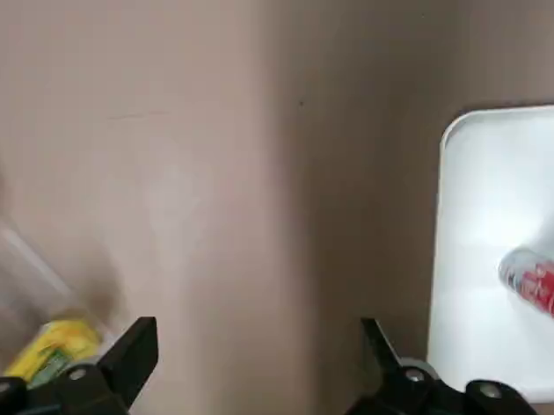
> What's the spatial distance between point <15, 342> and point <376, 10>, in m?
~0.569 m
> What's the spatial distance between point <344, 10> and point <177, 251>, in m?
~0.306 m
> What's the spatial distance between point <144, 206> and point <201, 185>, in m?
~0.069 m
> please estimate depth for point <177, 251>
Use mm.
~395 mm
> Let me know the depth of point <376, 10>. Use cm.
~32.6 cm
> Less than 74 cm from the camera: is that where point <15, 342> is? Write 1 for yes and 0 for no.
1
